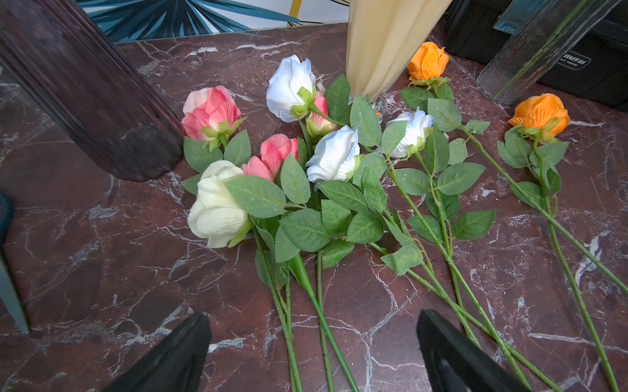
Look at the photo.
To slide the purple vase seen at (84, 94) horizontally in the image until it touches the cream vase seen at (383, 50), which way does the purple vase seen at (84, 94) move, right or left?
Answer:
Right.
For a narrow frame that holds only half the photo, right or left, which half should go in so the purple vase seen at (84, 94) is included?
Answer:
Left.
